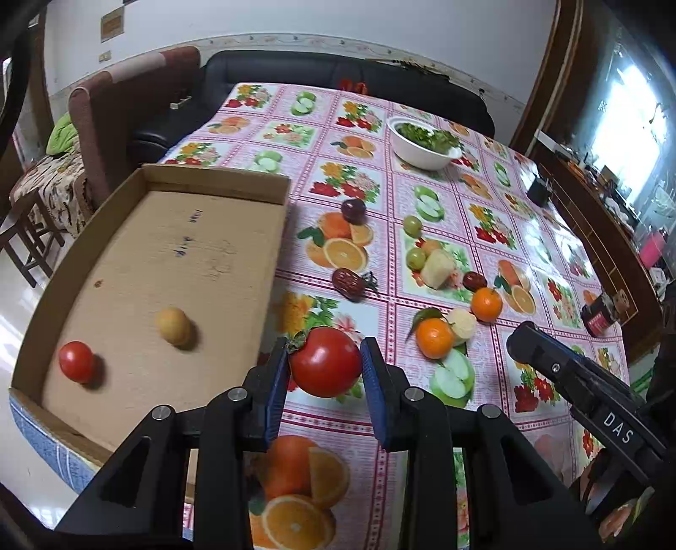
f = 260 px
Prompt: I want the one farther from the camera, the cardboard tray near (x=220, y=182) or pixel (x=523, y=194).
Response: Pixel (x=523, y=194).

Prompt: How much distance separates the camera from the yellow fruit near (x=172, y=326)?
Response: 15.7 cm.

Prompt: please estimate depth for pixel (x=537, y=298)
Response: 27.5 cm.

Prompt: At what distance from the camera does pixel (x=166, y=419) appear?
Response: 6.3 cm.

Prompt: Estimate depth: pixel (x=392, y=94).
Response: 115.6 cm.

Prompt: does the camera sit more than 100 cm from pixel (x=527, y=199)
Reply YES or NO.
Response: NO.

Prompt: distance camera pixel (x=370, y=240)
Response: 28.6 cm.

Prompt: Find the depth of pixel (x=323, y=147).
Response: 40.3 cm.

